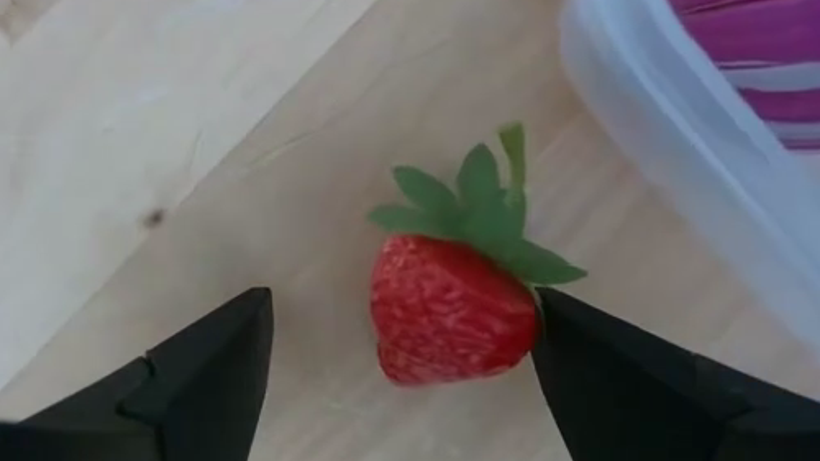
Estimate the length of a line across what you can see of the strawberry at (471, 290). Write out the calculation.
True span ≈ 4.2 cm
Edge pixels: (431, 176), (501, 372)
Span in pixels = √((501 − 431)² + (372 − 176)²) = 208 px
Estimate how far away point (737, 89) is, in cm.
7.6
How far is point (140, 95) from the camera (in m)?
0.110
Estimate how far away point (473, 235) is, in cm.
11.2
